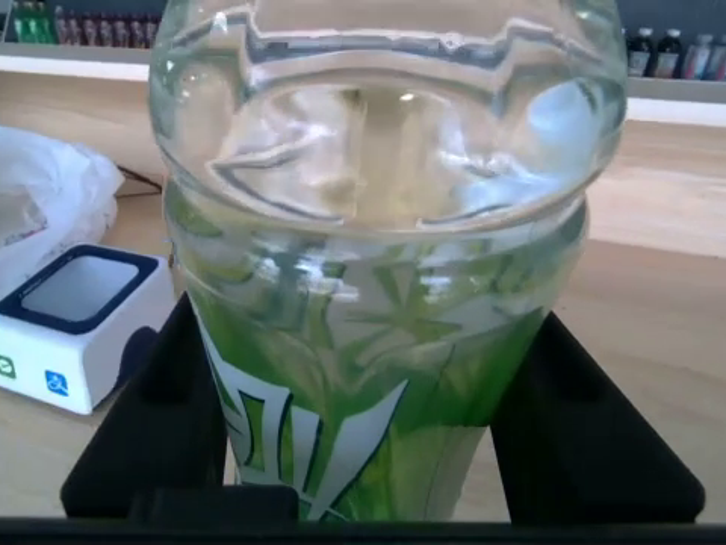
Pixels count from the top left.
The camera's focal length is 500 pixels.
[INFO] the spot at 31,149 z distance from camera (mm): 548
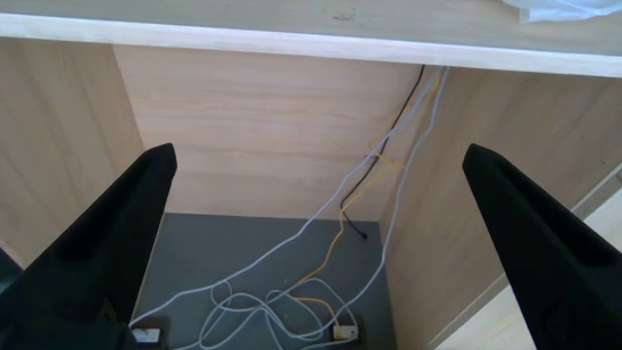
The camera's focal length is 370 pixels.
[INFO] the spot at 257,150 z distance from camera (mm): 1069
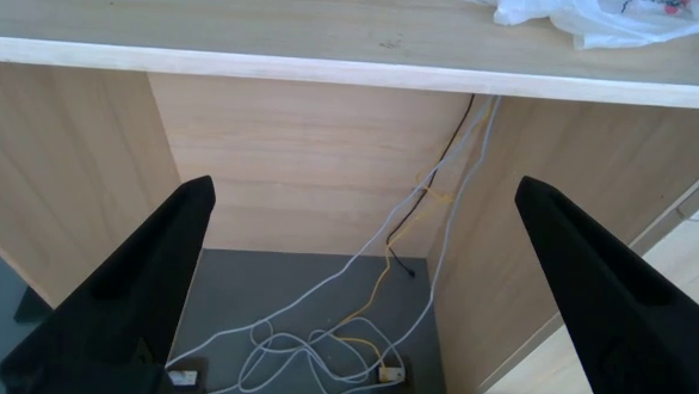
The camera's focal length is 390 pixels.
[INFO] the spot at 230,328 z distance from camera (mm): 1129
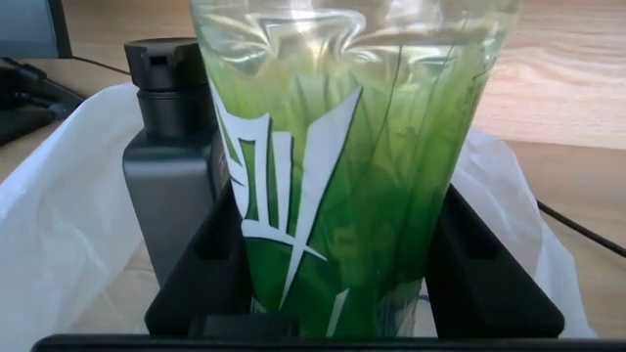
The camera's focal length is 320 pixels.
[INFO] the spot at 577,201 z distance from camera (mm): 247
